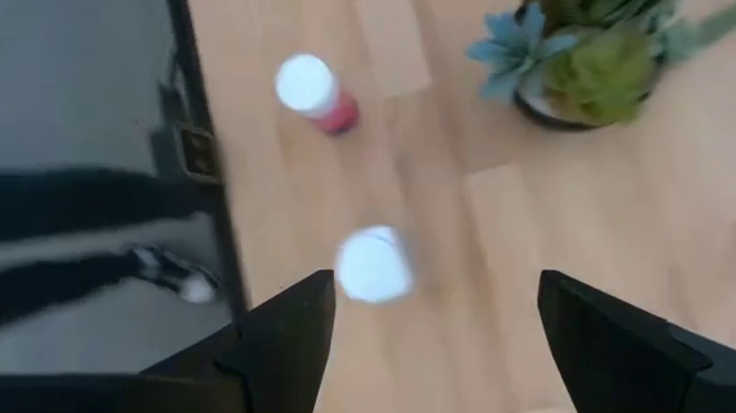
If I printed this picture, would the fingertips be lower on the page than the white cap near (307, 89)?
yes
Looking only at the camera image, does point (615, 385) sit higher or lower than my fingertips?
lower
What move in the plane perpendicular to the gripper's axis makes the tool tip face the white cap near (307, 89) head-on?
left by 75mm, up by 37mm
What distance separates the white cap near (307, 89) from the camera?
roughly 277mm
